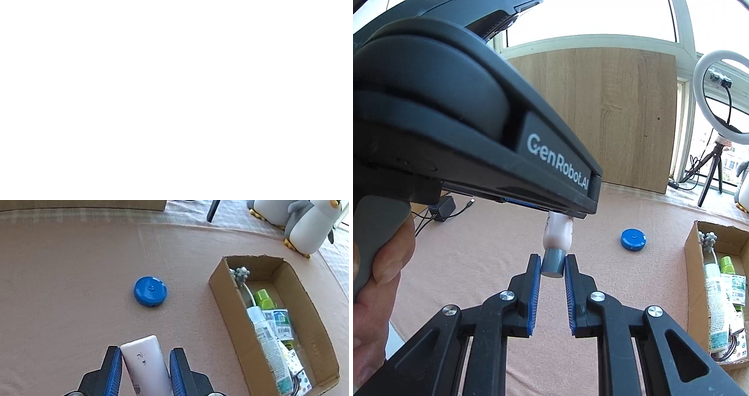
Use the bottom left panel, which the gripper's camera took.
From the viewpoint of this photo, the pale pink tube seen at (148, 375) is 5 in away.
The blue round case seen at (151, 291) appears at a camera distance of 14 in.
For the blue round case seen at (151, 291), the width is 2 in.
